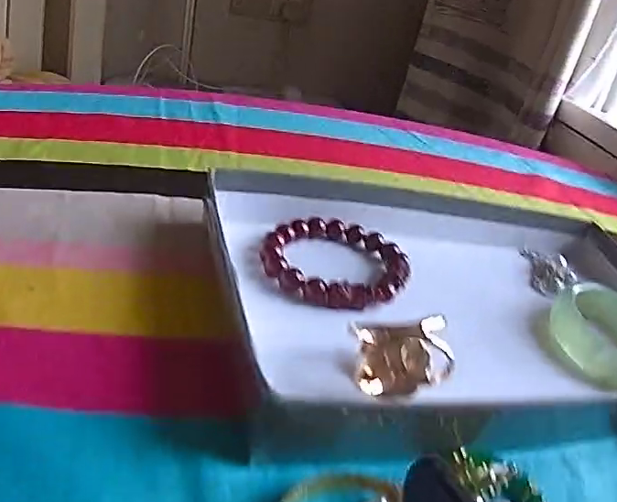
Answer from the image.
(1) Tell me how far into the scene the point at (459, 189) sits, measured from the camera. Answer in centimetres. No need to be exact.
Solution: 48
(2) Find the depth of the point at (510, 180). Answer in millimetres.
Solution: 542
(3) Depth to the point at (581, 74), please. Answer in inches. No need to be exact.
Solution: 32
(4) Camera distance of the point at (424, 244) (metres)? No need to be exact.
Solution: 0.35
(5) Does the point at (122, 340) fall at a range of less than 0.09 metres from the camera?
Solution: no
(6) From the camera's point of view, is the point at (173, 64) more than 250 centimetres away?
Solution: no
